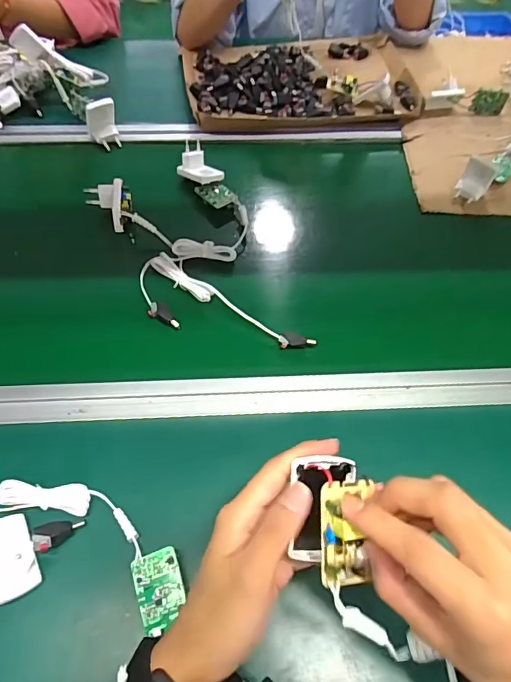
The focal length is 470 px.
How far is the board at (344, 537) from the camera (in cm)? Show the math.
Edges: (347, 482), (347, 586)
Physical size ≈ 5.7 cm
Apparent size = 586 - 482 = 104 px
Distance = focal length · physical size / apparent size = 470 · 5.7 / 104 = 25.8 cm
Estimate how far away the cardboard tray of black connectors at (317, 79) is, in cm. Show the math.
Edges: (187, 96), (413, 77)
Physical size ≈ 37.8 cm
Apparent size = √((413 - 187)² + (96 - 77)²) = 227 px
Distance = focal length · physical size / apparent size = 470 · 37.8 / 227 = 78.3 cm
